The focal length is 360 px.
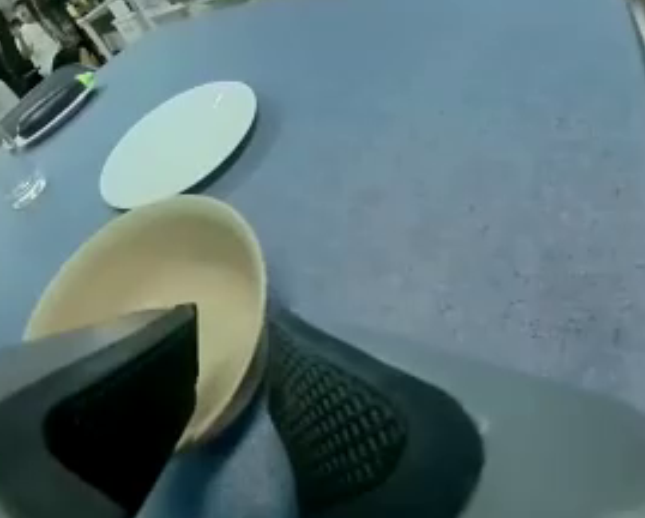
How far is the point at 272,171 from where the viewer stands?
0.712ft

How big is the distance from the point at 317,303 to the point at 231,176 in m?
0.11

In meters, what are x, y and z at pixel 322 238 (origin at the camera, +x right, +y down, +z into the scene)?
(0.000, -0.010, 0.179)

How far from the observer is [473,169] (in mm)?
170

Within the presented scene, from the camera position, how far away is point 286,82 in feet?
0.89

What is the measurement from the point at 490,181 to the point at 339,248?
0.248ft

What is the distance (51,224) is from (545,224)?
0.35 metres

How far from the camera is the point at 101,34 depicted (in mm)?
2436

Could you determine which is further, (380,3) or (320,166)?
(380,3)

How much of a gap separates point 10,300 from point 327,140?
0.878 feet

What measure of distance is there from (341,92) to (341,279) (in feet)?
0.47

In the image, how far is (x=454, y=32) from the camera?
9.15 inches

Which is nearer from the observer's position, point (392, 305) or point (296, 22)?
point (392, 305)

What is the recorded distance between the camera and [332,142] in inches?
8.38

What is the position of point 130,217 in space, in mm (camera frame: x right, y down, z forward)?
(-90, -16, 158)

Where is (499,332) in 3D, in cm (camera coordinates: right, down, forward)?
(6.2, 2.8, 13.3)

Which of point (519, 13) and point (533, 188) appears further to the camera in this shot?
point (519, 13)

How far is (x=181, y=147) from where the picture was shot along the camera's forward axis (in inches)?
10.51

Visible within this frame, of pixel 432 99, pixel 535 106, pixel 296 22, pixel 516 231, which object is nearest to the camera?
pixel 516 231

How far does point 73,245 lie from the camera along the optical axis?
0.24 meters

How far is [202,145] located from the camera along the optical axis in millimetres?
253

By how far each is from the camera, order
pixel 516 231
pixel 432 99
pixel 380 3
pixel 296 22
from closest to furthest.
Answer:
pixel 516 231
pixel 432 99
pixel 380 3
pixel 296 22

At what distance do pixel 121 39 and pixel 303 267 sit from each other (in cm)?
350.6
